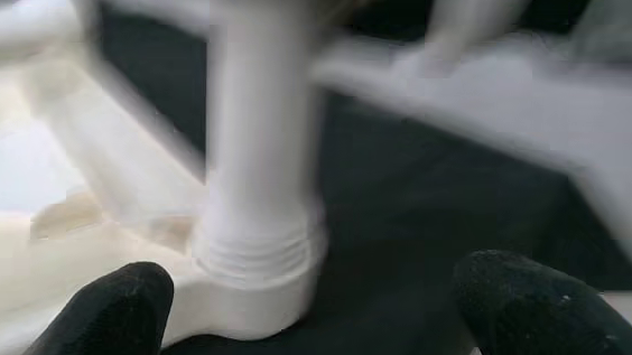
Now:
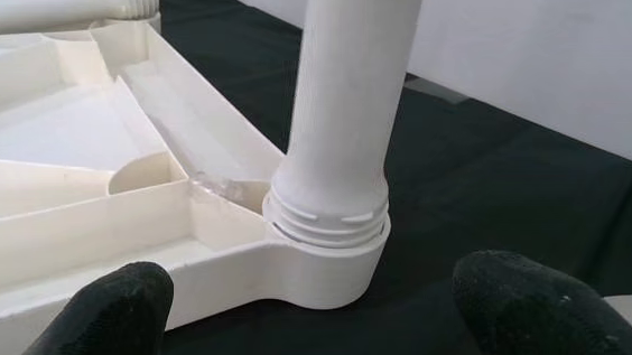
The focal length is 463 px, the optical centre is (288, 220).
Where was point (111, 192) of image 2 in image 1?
[31, 236]
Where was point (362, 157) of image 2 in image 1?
[279, 187]
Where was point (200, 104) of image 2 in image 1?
[128, 139]
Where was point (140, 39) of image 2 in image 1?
[65, 76]
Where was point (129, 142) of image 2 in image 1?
[55, 183]
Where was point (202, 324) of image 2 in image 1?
out of view
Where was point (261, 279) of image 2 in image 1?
[192, 316]
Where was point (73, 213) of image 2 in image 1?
out of view
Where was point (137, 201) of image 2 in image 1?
[57, 247]
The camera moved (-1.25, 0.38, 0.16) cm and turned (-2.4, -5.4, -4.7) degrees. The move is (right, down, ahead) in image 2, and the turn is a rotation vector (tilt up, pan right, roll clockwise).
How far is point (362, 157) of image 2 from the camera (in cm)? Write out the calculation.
Match in image 1: (279, 187)
Lens distortion: small
Corrected for the turn = (279, 187) rotated by (2.4, 5.4, 4.7) degrees = (326, 168)
Disparity in x = 326 - 362 = -36 px
Pixels from centre = 326 - 288 = 38 px
Depth = (focal length * move right - pixels from centre * move ahead) / disparity = (463 * (-1.25) - 38 * 0.16) / (-36) = (-578.75 - 6.08) / (-36) = -584.83 / (-36) = 16.2 cm
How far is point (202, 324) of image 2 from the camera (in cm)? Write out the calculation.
Match in image 1: out of view, so can't triangulate
Depth by eye ≈ 18.5 cm
